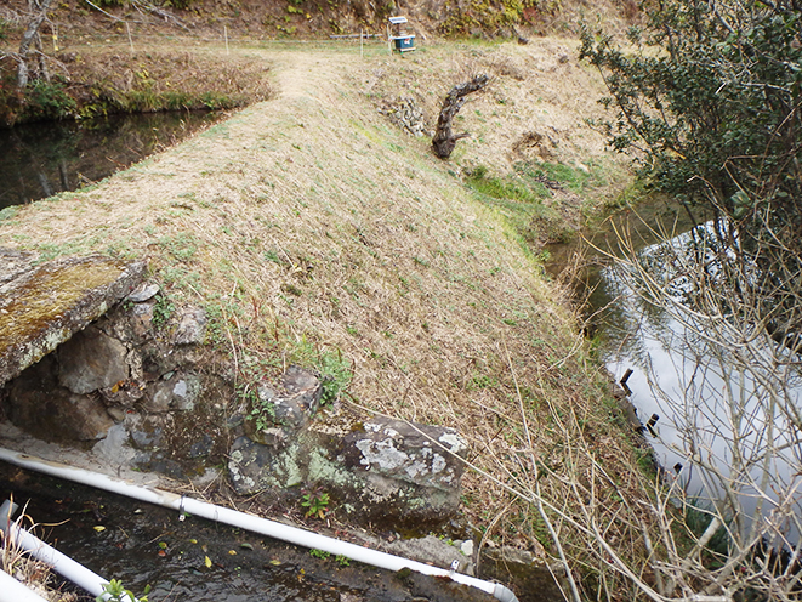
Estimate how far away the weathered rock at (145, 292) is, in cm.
529.3
